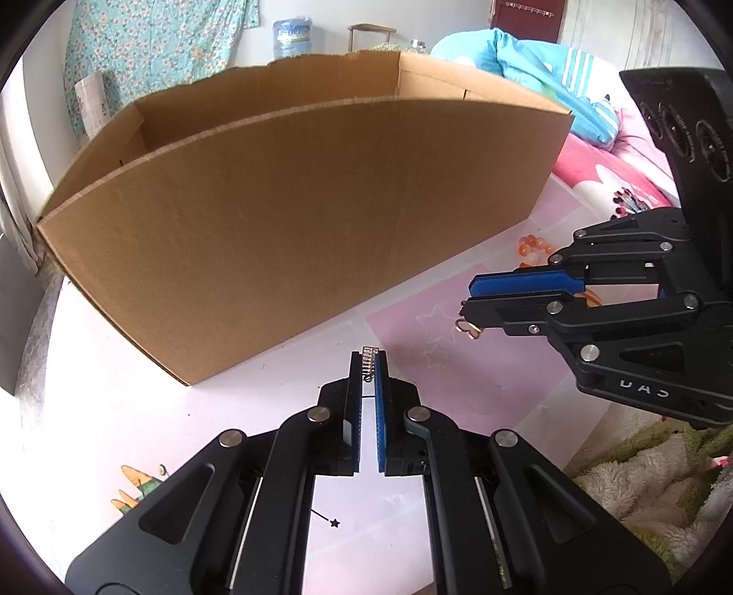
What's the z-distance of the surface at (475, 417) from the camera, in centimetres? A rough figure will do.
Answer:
12
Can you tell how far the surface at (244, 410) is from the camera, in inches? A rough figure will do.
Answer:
5
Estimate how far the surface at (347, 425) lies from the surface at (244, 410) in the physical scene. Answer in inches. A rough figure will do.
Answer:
3
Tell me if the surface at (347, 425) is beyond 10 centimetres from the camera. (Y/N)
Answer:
N.
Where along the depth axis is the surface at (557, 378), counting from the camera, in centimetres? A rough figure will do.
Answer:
13
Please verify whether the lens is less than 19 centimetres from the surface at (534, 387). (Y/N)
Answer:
Y.
